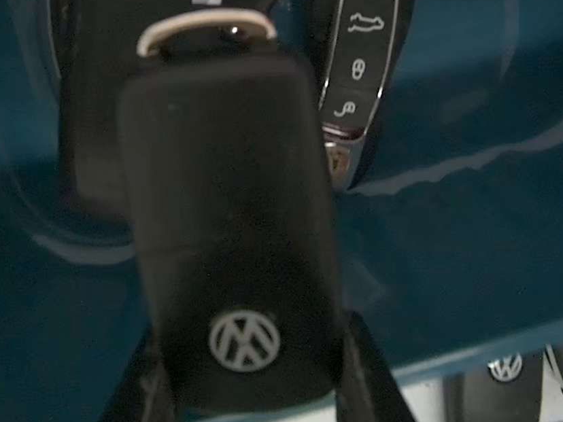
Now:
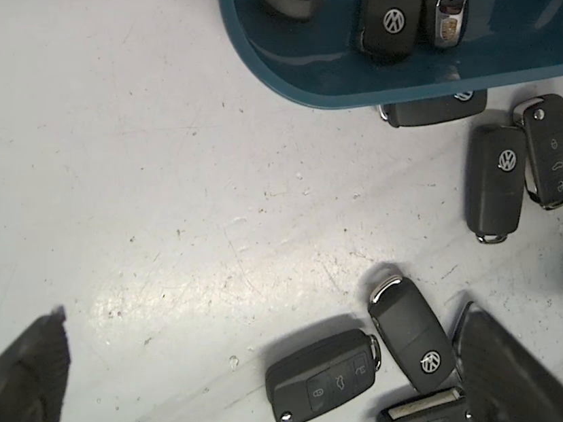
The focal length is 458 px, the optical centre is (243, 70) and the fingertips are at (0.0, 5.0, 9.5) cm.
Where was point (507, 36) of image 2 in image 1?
[481, 164]
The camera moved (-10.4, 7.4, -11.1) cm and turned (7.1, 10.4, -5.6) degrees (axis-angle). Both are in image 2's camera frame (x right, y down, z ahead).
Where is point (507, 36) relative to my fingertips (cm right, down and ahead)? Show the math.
Same point in image 1: (481, 164)
Lens distortion: small
Corrected for the turn = (481, 164) rotated by (-7.1, -10.4, 5.6) degrees = (378, 234)
Shift in y = 234 - 36 = 198 px
Pixels from centre = 234 - 70 = 164 px
Depth = (focal length * move down - pixels from centre * move ahead) / shift = (458 * 7.4 - 164 * (-11.1)) / 198 = (3389.2 - (-1820.4)) / 198 = 5209.6 / 198 = 26.3 cm
Right of the camera = (x - centre x) * depth / focal length = (507 - 243) * 26.3 / 458 = 15.2 cm
Down from the camera = (y - centre y) * depth / focal length = (36 - 70) * 26.3 / 458 = -2.0 cm
Offset = (right, down, depth) - fingertips = (15.2, -2.0, 26.3) - (0.0, 5.0, 9.5) = (15.2, -7.0, 16.8) cm
Would the fingertips close on that exact spot? no
